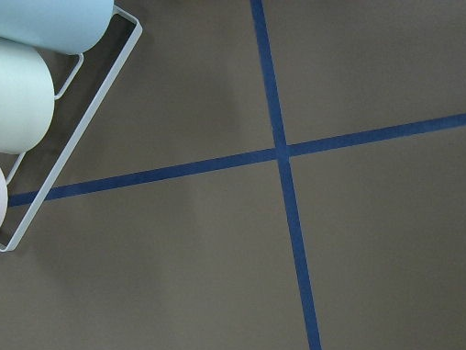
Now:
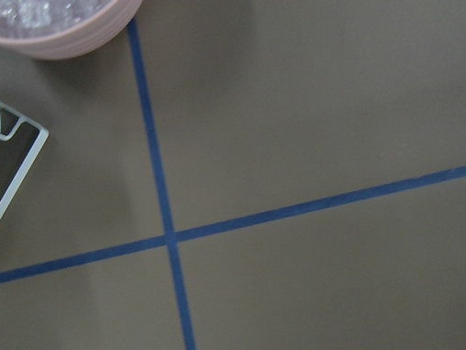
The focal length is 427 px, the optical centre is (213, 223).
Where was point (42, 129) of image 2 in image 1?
[137, 23]
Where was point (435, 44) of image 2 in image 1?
out of view
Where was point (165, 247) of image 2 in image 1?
[275, 161]
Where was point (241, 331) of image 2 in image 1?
[356, 258]
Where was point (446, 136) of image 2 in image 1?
out of view
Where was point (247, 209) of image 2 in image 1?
[371, 123]
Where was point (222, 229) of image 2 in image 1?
[341, 144]
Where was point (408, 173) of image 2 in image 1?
out of view
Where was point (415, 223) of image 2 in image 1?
out of view
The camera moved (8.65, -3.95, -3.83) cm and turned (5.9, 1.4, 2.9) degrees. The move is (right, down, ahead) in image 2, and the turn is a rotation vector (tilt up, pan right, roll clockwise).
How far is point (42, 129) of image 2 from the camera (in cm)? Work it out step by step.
Same point in image 1: (137, 23)
Lens distortion: small
Without the rotation = (137, 23) rotated by (-5.9, -1.4, -2.9) degrees = (121, 78)
Disparity in x = 121 - 42 = 79 px
Pixels from centre = 121 - 213 = -92 px
Depth = (focal length × move right - pixels from centre × move ahead) / disparity = (427 × 8.65 - (-92) × (-3.83)) / 79 = (3693.55 - 352.36) / 79 = 3341.19 / 79 = 42.3 cm
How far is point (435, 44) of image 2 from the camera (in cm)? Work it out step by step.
Same point in image 1: out of view, so can't triangulate
Estimated depth ≈ 40.7 cm
